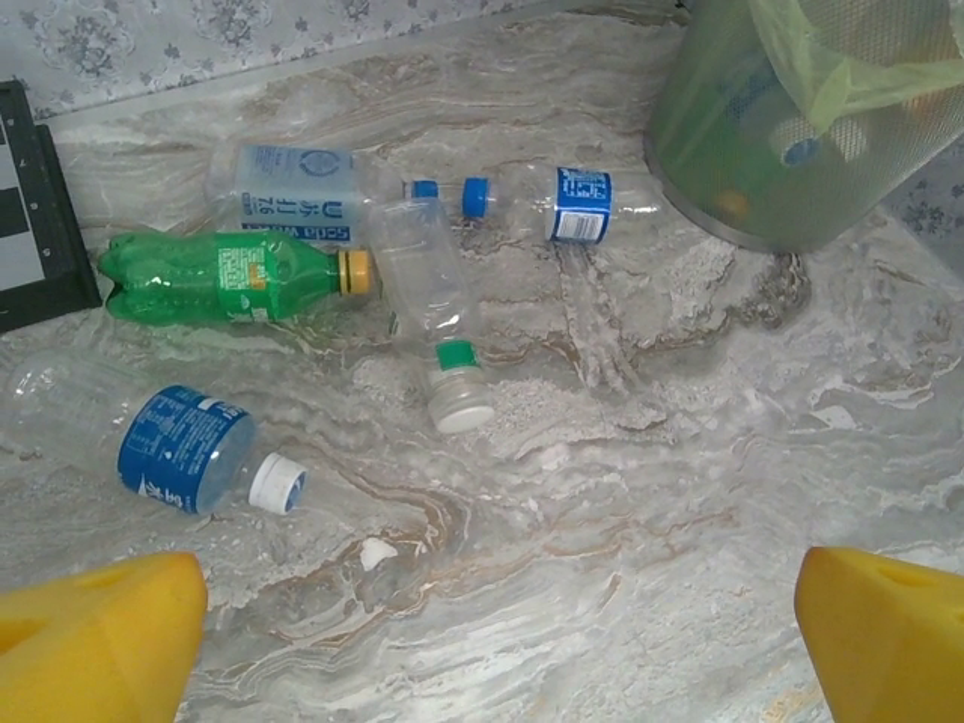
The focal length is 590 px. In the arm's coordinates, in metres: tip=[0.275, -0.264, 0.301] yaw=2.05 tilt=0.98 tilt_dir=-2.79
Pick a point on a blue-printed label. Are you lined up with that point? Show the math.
Blue-printed label: pixel (303, 183)
Going straight down, the gripper lands at: (408, 667)
Error right in the image ≈ -0.097 m
Error up in the image ≈ 0.295 m
Image right, in the arm's axes = (cos(yaw), sin(yaw)) = (cos(2.05), sin(2.05)) = (-0.461, 0.887)
Image up, in the arm's axes = (-sin(yaw), cos(yaw)) = (-0.887, -0.461)
Move = error right * image right + error up * image up = -0.097 * (-0.461, 0.887) + 0.295 * (-0.887, -0.461) = (-0.217, -0.222) m
Target = tip + move = (0.275, -0.264) + (-0.217, -0.222) = (0.058, -0.486) m
Distance to move = sqrt((-0.217)^2 + (-0.222)^2) = 0.310 m
Lined up (within 0.02 m)? 0.310 >= 0.02, so no
